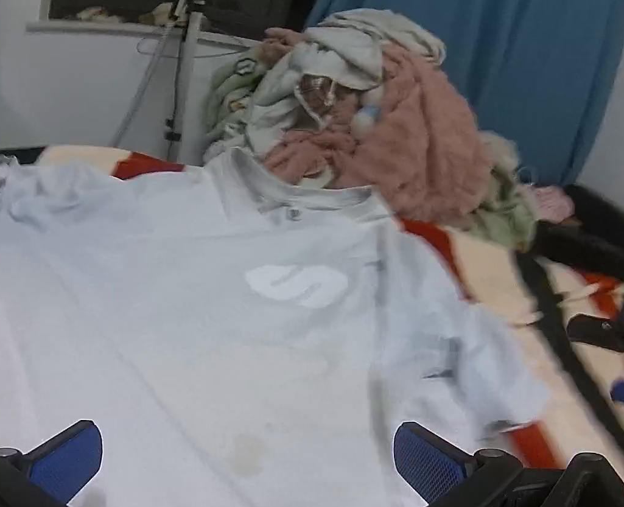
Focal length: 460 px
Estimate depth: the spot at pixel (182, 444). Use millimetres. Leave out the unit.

245

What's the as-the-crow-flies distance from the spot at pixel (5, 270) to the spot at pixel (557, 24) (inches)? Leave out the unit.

83.5

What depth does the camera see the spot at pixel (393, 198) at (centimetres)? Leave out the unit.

112.9

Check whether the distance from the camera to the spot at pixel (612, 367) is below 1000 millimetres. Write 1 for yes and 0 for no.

1

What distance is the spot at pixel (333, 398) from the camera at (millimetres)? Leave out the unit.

320

